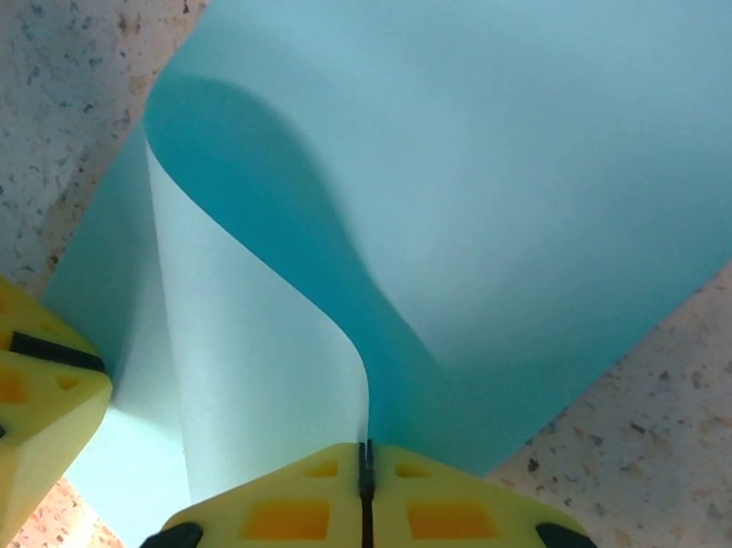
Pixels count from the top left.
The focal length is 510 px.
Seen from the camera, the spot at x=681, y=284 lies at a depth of 3.2 inches.
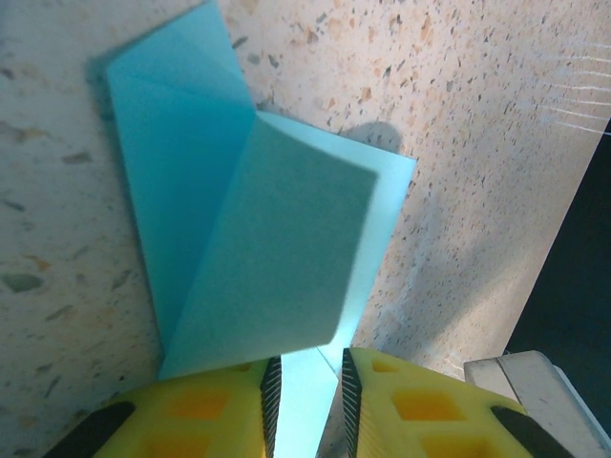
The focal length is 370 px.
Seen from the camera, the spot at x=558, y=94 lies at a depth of 8.5 inches.
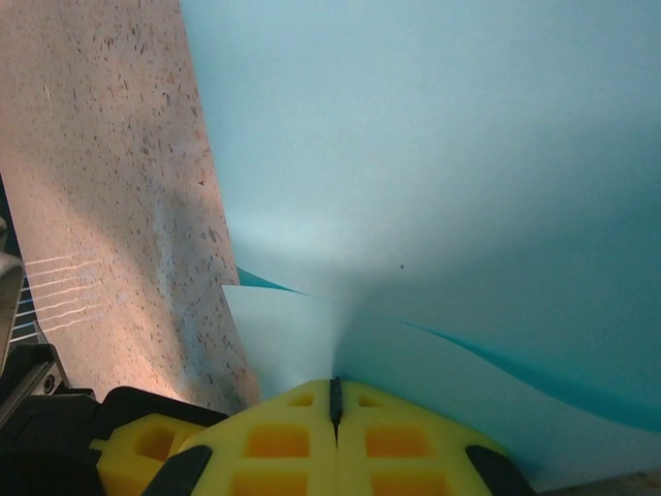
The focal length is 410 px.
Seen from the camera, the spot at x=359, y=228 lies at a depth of 3.1 inches.
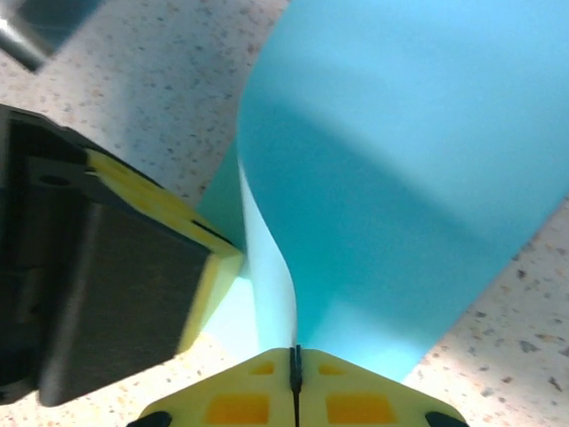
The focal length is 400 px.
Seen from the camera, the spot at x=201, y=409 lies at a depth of 2.5 inches.
